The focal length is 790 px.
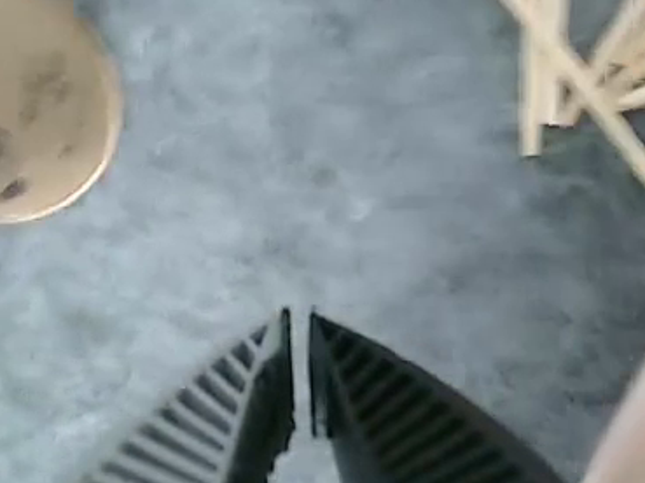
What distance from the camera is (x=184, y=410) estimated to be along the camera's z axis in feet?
0.327

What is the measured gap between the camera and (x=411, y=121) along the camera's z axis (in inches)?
8.57

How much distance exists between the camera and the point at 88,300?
24.9cm

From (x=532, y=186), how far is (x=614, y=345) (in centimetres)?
5.8

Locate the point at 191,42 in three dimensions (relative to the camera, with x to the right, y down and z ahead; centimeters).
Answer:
(-3.6, -5.4, 21.4)

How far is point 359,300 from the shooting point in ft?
0.798

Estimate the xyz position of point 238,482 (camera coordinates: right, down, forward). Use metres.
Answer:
(-0.010, 0.028, 0.095)

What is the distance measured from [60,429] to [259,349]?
0.178 metres

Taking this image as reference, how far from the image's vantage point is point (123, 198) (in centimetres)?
23.5

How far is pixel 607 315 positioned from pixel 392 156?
3.18 inches

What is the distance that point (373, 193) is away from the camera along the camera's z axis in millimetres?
228

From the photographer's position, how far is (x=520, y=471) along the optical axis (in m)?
0.088

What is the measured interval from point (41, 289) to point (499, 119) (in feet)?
0.480

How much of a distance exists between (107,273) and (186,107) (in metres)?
0.059

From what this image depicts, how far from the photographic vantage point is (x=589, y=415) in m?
0.249

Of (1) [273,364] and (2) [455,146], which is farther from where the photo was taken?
(2) [455,146]

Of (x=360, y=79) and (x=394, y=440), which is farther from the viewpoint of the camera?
(x=360, y=79)

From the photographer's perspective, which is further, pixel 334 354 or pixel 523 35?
pixel 523 35

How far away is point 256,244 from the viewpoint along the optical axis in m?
0.238

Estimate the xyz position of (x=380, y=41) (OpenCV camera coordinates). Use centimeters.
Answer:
(1.5, -5.4, 20.9)

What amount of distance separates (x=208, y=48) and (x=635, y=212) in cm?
12.8
